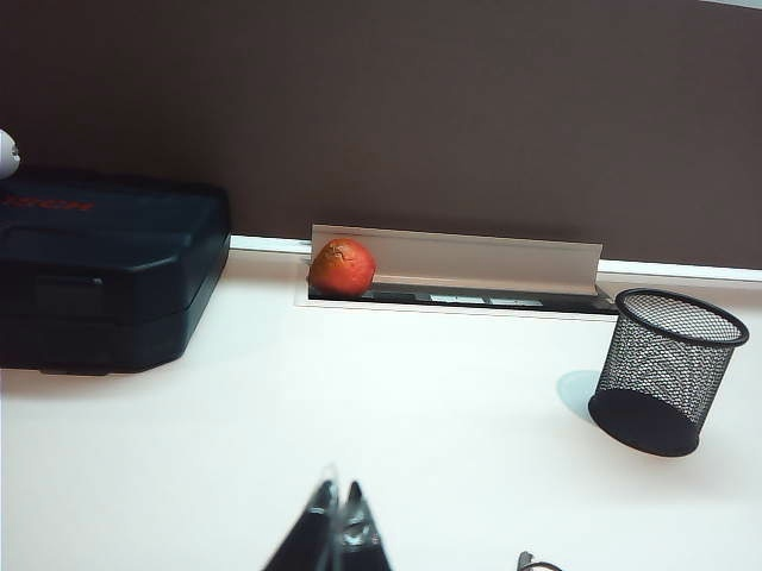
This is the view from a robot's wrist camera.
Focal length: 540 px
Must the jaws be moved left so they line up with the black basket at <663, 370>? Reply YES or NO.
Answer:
NO
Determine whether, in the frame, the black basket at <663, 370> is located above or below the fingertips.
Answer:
above
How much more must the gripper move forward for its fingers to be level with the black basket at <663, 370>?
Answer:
0.245 meters
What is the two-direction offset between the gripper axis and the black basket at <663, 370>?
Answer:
0.200 meters to the right, then 0.159 meters down
